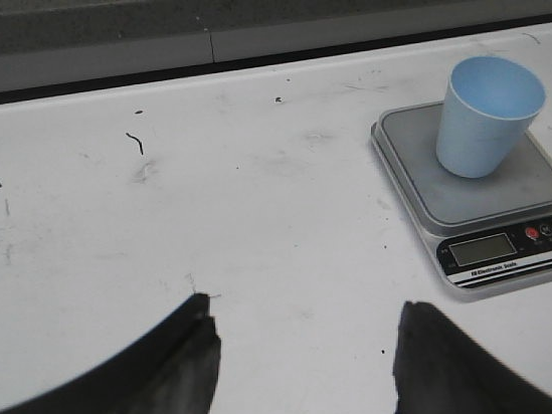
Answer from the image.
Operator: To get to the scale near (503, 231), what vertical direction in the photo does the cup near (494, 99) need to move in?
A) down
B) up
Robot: A) down
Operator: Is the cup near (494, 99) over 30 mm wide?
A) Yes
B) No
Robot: A) Yes
